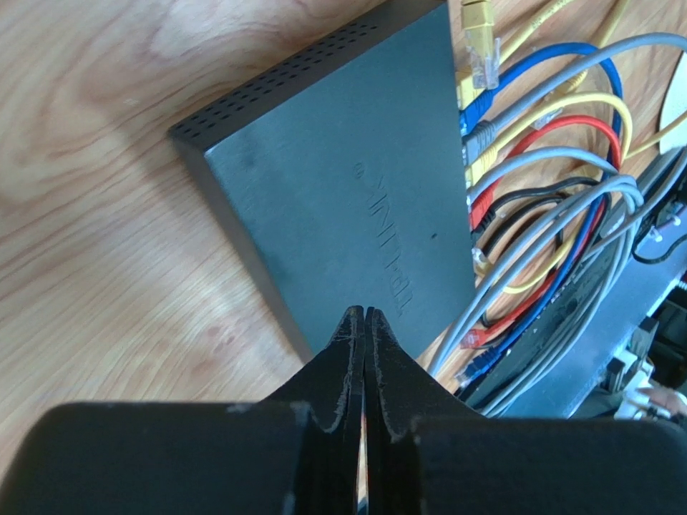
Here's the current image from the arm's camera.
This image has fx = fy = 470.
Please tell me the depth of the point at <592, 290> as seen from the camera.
483 mm

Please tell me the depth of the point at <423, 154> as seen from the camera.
181 mm

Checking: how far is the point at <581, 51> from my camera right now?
249 mm

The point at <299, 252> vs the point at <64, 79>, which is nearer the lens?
the point at <64, 79>

